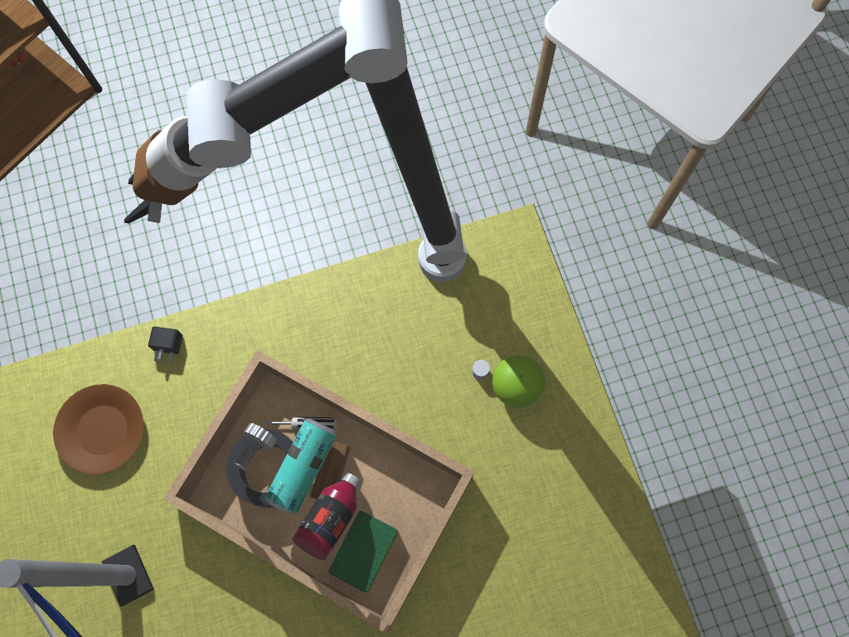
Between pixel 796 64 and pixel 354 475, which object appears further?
pixel 796 64

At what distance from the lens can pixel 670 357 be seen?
212.2cm

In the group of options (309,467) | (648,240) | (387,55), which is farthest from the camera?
(648,240)

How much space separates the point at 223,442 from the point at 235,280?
2.679ft

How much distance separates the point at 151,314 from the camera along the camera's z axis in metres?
2.166

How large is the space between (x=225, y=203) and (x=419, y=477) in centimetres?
109.2

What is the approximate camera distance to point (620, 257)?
2191 mm

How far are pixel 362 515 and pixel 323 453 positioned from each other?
0.121 meters

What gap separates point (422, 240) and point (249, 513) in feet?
1.677

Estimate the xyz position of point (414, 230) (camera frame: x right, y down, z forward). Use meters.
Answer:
(-0.025, -0.212, 2.216)

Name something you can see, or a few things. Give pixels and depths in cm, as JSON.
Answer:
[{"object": "can", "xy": [300, 466], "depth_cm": 131.8}, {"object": "cap", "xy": [480, 369], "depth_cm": 143.7}]

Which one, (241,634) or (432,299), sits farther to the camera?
(432,299)

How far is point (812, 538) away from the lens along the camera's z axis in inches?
78.98

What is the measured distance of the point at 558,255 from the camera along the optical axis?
219.4 cm

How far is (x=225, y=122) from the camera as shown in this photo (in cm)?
87.6

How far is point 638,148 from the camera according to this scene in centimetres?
227.0

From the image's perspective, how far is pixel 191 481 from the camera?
138.3 cm

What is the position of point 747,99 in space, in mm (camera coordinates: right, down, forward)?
(634, -431, 1792)
